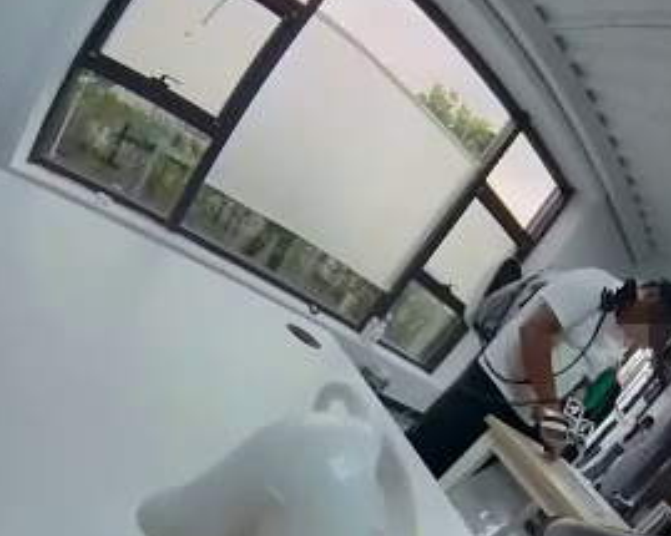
Input: Distance of the spot at x=210, y=397 from the lens? I need it in metres.
Output: 0.25
Input: Say which is nearer to the lens: the spot at x=203, y=145 or the spot at x=619, y=173.
Output: spot at x=203, y=145
Input: Camera distance of the spot at x=205, y=243? I need it in metres.
Output: 2.33
Input: Which is nearer to us in this shot, the spot at x=437, y=437 or the spot at x=457, y=270?
Output: spot at x=437, y=437
Input: In this picture, how far from the camera is the spot at x=555, y=233? I need it in metres.
Output: 3.17
